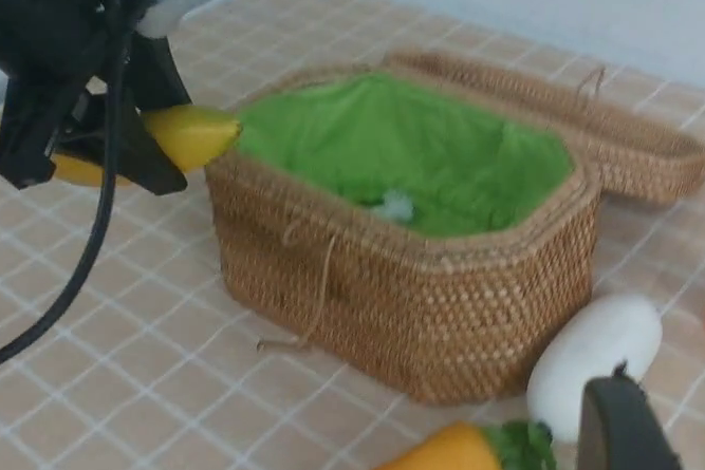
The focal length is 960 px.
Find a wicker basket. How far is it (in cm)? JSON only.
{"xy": [439, 313], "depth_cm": 56.8}
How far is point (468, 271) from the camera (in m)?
0.546
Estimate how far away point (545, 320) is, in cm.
60.1
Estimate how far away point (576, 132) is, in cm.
70.2
